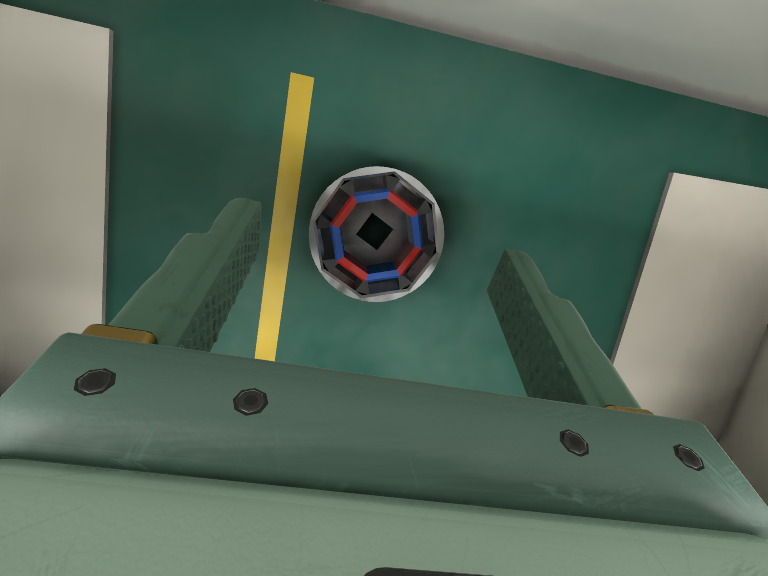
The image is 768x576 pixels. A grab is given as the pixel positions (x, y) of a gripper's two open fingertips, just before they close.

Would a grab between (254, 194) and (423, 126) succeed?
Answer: No

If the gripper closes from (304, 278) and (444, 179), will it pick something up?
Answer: Yes

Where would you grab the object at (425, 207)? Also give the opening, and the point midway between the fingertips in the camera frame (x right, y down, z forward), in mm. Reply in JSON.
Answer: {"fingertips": [[298, 270], [452, 191]], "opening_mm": 81, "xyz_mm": [-4, -26, 190]}

